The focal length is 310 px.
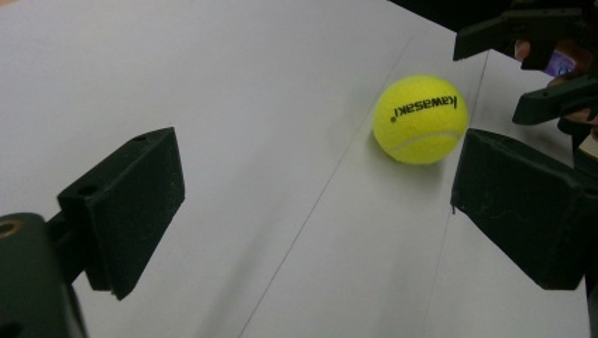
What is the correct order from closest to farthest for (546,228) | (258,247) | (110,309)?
(546,228)
(110,309)
(258,247)

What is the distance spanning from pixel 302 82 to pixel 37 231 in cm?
24.6

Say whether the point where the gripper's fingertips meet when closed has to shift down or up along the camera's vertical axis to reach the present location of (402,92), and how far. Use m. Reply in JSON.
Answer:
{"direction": "up", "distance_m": 0.049}

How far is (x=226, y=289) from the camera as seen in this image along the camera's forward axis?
0.168 meters

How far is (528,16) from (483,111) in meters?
0.103

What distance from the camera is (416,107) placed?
0.204m

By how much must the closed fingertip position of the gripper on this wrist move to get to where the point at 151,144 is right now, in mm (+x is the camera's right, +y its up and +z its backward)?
(-44, 2, 27)

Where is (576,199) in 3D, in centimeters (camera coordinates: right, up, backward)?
(5.6, -0.6, -6.1)

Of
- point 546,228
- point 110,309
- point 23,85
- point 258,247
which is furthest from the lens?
point 23,85

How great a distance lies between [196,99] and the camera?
0.783 ft

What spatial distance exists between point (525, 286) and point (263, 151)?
20.8 cm

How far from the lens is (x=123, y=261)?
6.7 centimetres

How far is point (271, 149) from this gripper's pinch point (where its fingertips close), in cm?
12.3

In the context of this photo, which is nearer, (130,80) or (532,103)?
(532,103)

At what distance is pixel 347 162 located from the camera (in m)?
0.238

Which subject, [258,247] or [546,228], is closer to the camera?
[546,228]

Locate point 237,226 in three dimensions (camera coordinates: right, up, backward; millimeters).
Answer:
(-38, -35, -189)

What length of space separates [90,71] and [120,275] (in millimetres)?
225

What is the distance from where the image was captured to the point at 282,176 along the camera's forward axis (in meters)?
0.217

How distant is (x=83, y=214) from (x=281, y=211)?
14.6 cm

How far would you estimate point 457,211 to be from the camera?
0.771 feet

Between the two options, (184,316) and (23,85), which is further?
(23,85)

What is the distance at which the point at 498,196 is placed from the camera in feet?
0.258

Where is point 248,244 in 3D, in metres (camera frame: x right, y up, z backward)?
(-0.030, -0.045, -0.185)

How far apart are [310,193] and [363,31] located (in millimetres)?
235

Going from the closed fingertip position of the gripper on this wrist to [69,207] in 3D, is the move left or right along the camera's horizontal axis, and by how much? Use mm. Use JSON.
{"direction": "left", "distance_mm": 50}

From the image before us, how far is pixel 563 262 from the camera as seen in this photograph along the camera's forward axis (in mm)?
66
